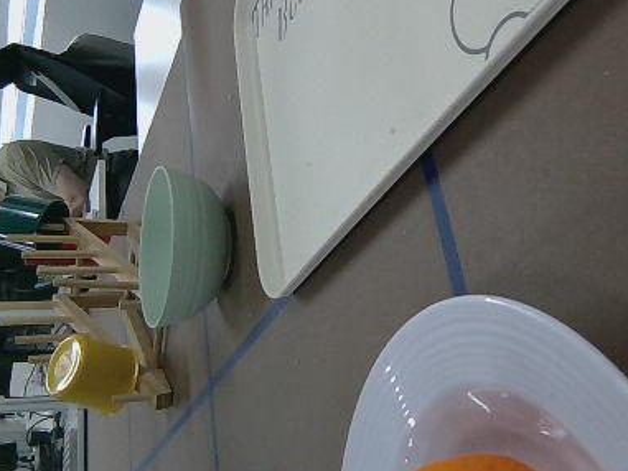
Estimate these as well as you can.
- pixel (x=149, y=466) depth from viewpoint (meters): 0.914
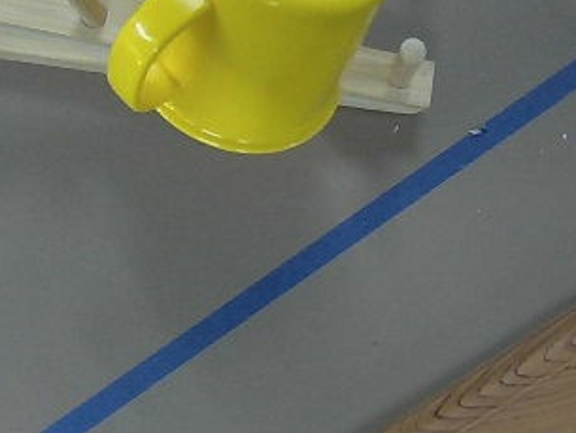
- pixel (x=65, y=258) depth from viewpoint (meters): 0.345
